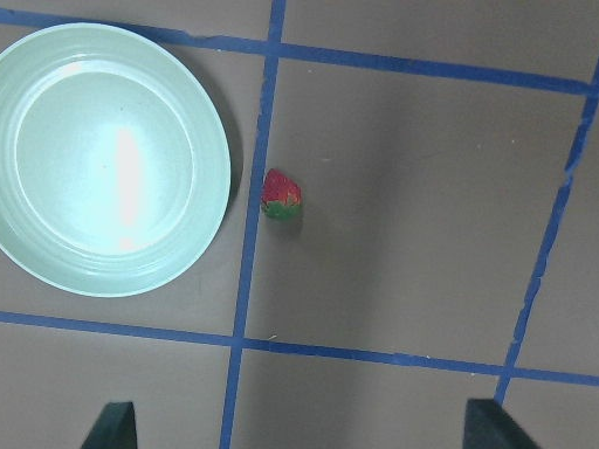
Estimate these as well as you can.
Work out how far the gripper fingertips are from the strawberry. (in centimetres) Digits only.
26.1
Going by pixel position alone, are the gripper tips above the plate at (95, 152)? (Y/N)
N
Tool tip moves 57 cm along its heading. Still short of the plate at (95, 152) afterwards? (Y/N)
N
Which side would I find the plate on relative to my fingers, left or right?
left
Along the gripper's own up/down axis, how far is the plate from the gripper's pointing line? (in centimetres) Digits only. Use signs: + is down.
-7.9
